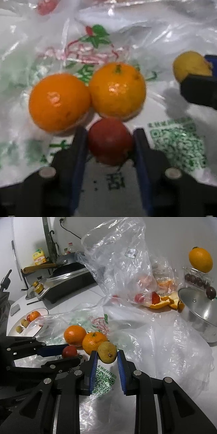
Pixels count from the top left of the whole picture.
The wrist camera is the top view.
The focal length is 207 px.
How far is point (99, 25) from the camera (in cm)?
17.4
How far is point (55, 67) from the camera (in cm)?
17.6
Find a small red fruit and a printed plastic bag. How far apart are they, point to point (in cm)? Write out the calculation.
Small red fruit: at (110, 145), depth ≈ 10.8 cm
Printed plastic bag: at (96, 54), depth ≈ 18.3 cm
Gap across the image ≈ 6.0 cm
Depth gap = 18.3 - 10.8 = 7.5 cm
Distance = √(gap across the image² + depth gap²) = √(6.0² + 7.5²) = 9.6 cm
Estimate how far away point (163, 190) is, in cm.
7.1
